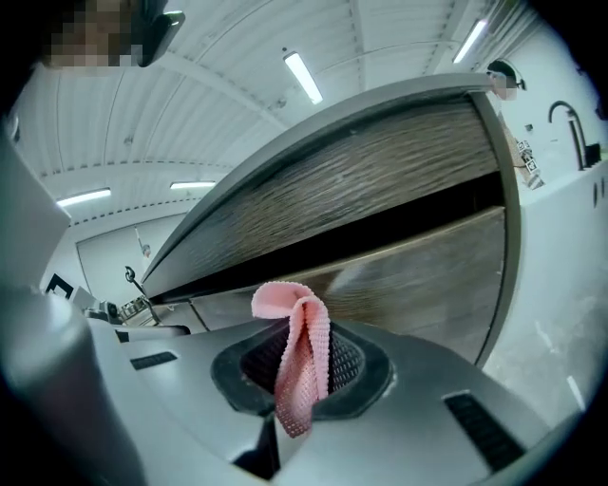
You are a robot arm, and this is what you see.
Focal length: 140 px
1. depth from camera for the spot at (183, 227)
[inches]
5.1
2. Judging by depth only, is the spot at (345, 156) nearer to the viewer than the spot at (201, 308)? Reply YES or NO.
YES.
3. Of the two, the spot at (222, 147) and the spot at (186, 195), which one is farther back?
spot at (186, 195)
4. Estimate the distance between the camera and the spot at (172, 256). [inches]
6.3
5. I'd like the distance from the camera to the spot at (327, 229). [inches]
3.4
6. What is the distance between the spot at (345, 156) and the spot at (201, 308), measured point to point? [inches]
9.9
